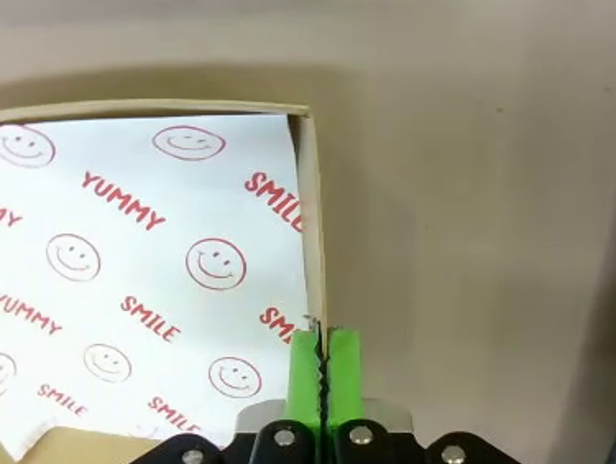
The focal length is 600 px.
Between the surface at 539,153 and the paper liner located at 101,275, what's the distance?

12.6 cm

Does the paper liner located at 101,275 lie beyond 30 cm of the camera? True or false?

false

The surface at 539,153 is how far from the camera?

14.7 cm

From where this photo was taken, how far away is the surface at 319,55?

14.2 cm

How much distance separates the camera from the surface at 546,58?

13.5 cm

Distance of the surface at 74,300 from the lens?

17.1 cm

Depth reading at the surface at 537,400?

18.5 cm

